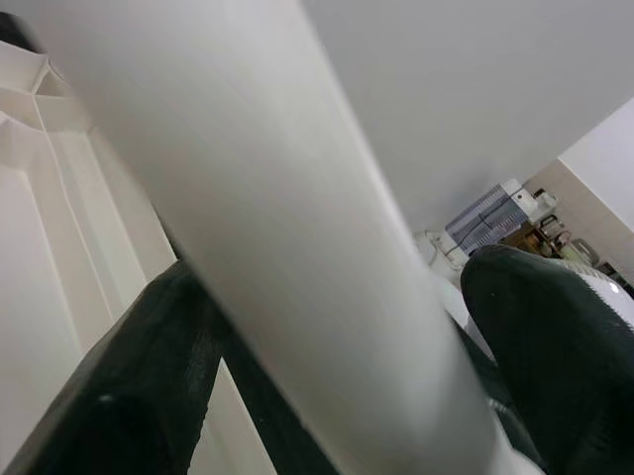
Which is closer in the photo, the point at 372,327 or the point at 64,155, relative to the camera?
the point at 372,327

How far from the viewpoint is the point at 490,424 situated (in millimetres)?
77

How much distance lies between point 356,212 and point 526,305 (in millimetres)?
37

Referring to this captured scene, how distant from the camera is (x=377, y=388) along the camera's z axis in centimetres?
6.3

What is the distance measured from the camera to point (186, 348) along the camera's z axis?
65 mm

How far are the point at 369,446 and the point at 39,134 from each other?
28.1 cm

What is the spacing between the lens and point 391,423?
2.55 inches

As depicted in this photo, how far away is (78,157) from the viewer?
27.2 cm

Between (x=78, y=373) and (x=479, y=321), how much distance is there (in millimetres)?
74

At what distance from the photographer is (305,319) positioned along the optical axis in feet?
0.21

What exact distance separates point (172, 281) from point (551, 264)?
69mm

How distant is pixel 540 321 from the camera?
0.226 ft

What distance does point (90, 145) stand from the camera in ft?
0.94

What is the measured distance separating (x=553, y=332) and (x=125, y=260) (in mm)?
255

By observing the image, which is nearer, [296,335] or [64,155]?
[296,335]

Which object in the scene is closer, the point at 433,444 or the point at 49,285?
the point at 433,444

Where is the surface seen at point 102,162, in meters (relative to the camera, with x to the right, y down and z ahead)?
(-0.156, -0.051, 0.287)

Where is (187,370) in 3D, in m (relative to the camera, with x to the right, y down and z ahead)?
(-0.022, 0.022, 0.065)

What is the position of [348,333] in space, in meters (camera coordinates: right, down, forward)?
(0.004, 0.015, 0.062)

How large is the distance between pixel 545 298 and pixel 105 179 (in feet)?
0.95

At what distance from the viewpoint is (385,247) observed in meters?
0.06
